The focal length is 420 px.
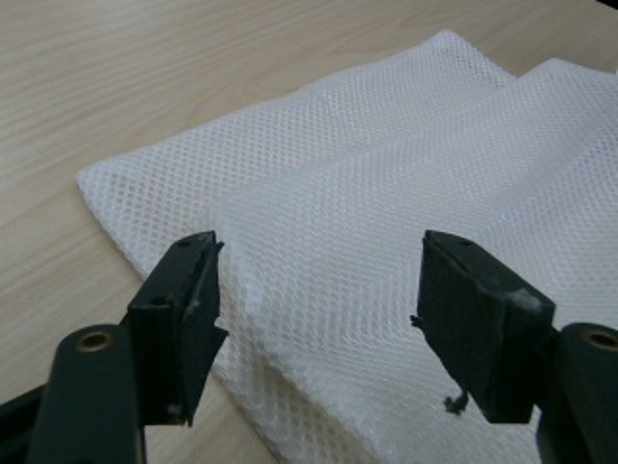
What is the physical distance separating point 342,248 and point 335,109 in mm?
105

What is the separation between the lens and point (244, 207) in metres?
0.191

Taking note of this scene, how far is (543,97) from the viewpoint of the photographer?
0.306 meters

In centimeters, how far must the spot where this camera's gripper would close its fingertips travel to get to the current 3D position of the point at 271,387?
5.7

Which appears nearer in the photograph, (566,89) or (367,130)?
(367,130)

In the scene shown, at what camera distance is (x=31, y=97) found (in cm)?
21.0

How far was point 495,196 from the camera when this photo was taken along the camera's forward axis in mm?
232

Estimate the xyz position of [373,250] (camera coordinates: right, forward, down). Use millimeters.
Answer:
(29, 192, 8)

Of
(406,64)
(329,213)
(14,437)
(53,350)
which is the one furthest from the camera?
(406,64)

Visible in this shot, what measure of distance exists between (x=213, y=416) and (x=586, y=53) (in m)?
0.446

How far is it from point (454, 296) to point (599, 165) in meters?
0.225

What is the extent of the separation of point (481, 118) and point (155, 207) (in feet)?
0.707

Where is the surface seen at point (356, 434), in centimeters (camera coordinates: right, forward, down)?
(1.5, 13.5, 6.5)

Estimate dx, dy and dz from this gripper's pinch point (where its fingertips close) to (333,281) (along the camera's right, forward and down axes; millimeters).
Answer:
(7, 63, 13)

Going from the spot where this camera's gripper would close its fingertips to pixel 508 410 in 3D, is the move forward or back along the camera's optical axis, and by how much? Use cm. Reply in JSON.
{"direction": "back", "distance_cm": 3.7}

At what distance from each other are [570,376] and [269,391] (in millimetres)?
100

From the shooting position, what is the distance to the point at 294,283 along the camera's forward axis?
17.2cm

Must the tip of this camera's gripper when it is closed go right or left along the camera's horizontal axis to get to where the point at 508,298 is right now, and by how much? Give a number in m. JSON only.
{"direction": "right", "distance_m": 0.031}

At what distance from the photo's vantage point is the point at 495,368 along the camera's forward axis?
0.075m

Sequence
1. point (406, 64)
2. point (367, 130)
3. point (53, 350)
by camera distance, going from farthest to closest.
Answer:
point (406, 64), point (367, 130), point (53, 350)

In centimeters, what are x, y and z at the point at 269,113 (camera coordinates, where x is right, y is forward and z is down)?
(-2.3, 24.1, -6.8)

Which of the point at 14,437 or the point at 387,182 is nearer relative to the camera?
the point at 14,437

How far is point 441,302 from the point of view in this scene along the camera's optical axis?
0.306ft

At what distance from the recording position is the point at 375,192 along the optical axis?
0.217m

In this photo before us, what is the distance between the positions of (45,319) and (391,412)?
0.410ft

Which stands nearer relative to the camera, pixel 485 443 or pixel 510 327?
pixel 510 327

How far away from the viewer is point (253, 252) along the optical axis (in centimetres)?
17.7
